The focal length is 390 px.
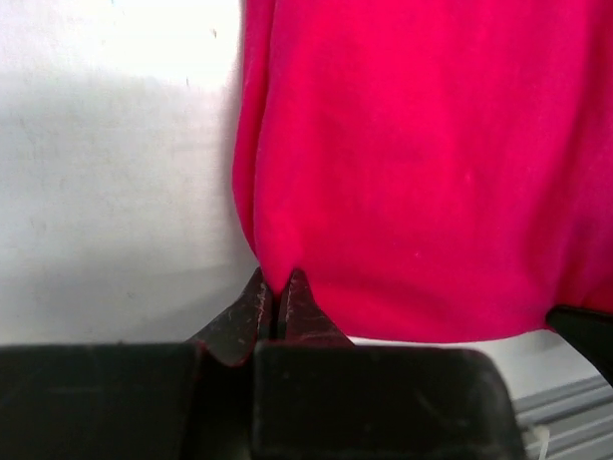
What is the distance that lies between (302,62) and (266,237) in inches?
2.26

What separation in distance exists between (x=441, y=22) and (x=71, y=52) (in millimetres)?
116

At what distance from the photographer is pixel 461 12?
0.13 m

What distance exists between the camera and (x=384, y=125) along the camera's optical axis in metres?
0.14

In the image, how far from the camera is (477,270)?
6.73 inches

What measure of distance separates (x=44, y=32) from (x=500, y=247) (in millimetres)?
179

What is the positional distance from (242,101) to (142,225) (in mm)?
52

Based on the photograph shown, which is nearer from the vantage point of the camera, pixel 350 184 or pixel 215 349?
pixel 215 349

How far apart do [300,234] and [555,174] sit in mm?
114

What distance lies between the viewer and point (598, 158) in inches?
6.53

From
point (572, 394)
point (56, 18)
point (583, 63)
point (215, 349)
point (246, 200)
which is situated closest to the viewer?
point (215, 349)

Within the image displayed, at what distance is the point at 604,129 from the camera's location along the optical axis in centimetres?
16.2

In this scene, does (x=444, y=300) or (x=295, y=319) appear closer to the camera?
(x=295, y=319)

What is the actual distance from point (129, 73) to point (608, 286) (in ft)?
0.73

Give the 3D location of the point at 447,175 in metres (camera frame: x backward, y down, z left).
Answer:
(-0.152, -0.021, -0.054)

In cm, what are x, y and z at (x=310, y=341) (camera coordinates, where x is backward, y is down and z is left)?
(-7.9, 2.3, -0.1)

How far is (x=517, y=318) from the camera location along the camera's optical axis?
18.9 centimetres

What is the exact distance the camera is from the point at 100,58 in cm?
10.9

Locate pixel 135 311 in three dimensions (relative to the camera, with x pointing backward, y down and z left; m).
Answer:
(-0.137, 0.029, 0.061)

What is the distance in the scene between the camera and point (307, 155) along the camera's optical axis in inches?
5.29

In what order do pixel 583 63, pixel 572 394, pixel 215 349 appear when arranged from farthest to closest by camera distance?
1. pixel 572 394
2. pixel 583 63
3. pixel 215 349

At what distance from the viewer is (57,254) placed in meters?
0.12

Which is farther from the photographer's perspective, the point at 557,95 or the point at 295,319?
the point at 557,95
